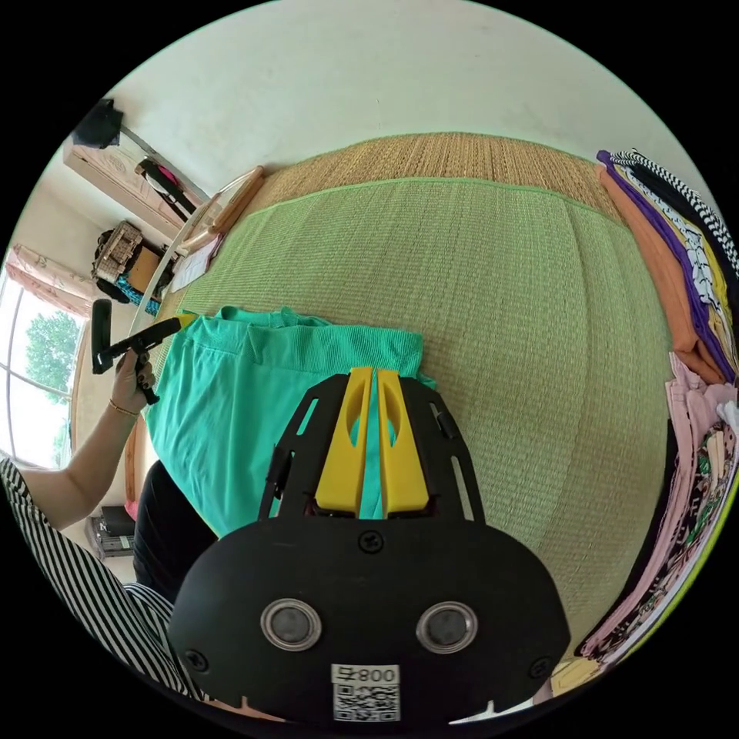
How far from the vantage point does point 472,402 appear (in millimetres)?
220

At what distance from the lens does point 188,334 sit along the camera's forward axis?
449 mm

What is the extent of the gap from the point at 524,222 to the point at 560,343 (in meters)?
0.207

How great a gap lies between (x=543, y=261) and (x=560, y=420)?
21.2 cm

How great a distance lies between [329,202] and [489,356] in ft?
1.534

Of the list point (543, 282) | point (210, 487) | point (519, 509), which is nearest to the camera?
point (519, 509)

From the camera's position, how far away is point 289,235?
0.413 meters

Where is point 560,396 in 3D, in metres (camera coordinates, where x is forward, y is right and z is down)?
(0.182, 0.205, 0.025)

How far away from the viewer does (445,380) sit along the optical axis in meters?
0.237

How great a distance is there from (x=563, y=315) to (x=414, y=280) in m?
0.203

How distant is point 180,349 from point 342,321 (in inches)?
19.21

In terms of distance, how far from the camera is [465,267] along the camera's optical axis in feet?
0.853

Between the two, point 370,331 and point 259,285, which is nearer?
point 370,331

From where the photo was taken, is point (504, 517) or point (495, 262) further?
point (495, 262)

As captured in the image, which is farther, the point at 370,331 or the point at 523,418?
the point at 370,331

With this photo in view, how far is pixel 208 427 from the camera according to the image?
12.75 inches

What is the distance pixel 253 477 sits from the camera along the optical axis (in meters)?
0.259

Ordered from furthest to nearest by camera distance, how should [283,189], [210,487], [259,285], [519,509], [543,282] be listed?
[283,189]
[259,285]
[210,487]
[543,282]
[519,509]

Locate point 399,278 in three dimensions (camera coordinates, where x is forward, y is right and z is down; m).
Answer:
(0.292, 0.038, -0.137)

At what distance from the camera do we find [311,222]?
0.396 meters

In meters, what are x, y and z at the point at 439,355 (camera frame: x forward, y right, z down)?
(0.246, 0.078, -0.022)

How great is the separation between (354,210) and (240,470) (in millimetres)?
503

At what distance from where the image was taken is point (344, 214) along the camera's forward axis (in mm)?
368
